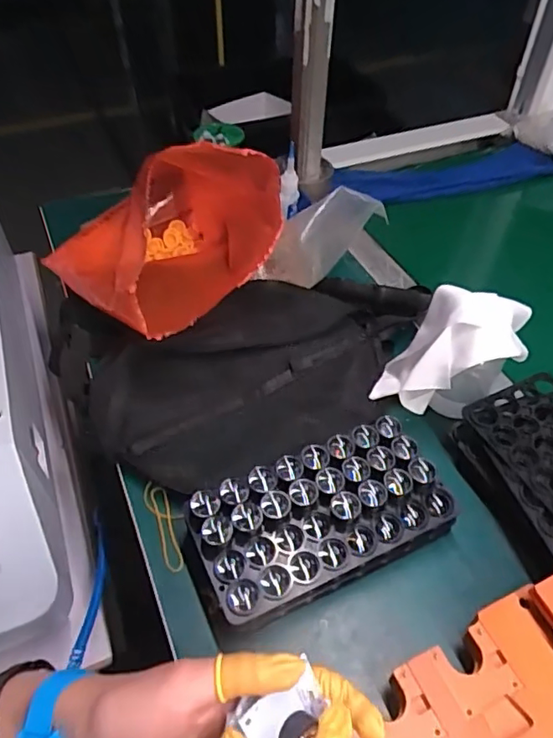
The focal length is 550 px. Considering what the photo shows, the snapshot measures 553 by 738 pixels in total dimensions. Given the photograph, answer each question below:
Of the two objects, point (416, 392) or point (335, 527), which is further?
point (416, 392)

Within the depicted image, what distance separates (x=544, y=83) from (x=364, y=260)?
54.6cm

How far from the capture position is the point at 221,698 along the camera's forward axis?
26.0 cm

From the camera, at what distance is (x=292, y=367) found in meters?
0.528

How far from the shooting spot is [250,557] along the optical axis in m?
0.394

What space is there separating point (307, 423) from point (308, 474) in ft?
0.300

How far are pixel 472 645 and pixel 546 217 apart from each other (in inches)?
28.01

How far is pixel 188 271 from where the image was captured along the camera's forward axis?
56.9cm

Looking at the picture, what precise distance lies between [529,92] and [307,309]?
2.248ft

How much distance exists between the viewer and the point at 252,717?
0.259 metres

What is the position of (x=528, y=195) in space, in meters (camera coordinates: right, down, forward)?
(0.396, -0.272, 0.861)

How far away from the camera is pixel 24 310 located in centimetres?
92.0

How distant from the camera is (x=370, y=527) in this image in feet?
1.364

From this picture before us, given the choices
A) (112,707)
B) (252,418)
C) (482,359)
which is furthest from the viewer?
(252,418)

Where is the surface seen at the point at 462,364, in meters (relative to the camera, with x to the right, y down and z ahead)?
(0.153, -0.004, 0.449)

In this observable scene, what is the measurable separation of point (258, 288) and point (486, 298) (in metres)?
0.240

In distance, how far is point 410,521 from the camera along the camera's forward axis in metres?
0.420

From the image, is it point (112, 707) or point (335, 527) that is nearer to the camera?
point (112, 707)

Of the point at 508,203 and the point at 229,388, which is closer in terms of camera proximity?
the point at 229,388

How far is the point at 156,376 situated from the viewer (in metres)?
0.511

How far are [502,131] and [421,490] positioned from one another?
75.8 cm

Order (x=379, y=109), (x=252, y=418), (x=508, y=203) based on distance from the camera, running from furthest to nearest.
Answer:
(x=379, y=109) → (x=508, y=203) → (x=252, y=418)

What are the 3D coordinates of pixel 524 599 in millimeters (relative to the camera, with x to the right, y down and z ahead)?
(172, 160, 380)
